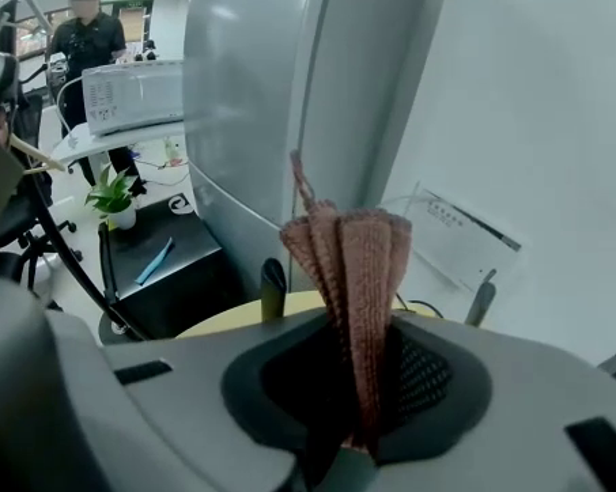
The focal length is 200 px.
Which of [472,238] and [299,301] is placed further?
[472,238]

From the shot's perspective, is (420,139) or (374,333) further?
(420,139)

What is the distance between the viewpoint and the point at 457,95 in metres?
0.288

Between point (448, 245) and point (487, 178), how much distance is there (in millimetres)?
203

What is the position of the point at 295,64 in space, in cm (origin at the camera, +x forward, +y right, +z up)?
(24.4, -3.5, 27.3)

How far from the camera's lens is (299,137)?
35.9 cm

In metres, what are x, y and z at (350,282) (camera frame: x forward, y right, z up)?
(0.090, 0.018, -0.016)

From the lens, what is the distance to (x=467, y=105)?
0.928ft

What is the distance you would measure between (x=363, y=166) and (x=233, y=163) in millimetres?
451

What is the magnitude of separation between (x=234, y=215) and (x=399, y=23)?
72.4cm

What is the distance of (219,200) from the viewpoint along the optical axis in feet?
2.026

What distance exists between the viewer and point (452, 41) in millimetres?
228

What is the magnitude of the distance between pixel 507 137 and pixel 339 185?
1.571ft

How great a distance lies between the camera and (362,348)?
0.298 feet

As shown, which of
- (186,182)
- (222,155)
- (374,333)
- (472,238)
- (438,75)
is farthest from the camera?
(186,182)

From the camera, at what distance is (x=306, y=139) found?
14.87 inches

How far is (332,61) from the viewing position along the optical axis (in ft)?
0.941
